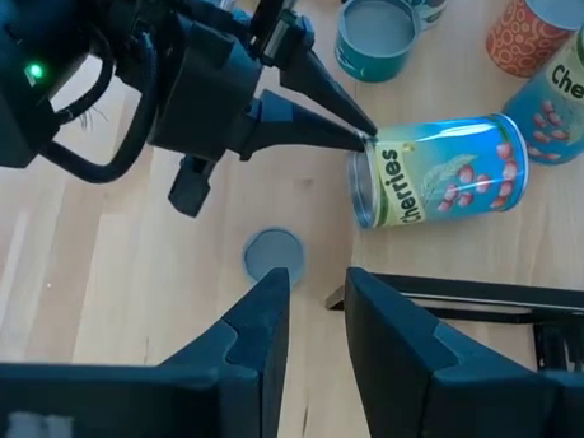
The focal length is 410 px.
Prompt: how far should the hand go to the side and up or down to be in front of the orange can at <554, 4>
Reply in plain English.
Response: The move is 196 millimeters to the right and 98 millimeters up.

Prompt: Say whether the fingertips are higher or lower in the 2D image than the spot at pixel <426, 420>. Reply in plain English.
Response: In the 2D image, the fingertips appear higher than the spot at pixel <426, 420>.

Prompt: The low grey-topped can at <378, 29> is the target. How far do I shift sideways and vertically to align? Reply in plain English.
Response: Slide 71 millimeters to the right and 81 millimeters up.

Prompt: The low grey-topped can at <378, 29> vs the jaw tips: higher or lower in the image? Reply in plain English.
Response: The low grey-topped can at <378, 29> is higher in the image.

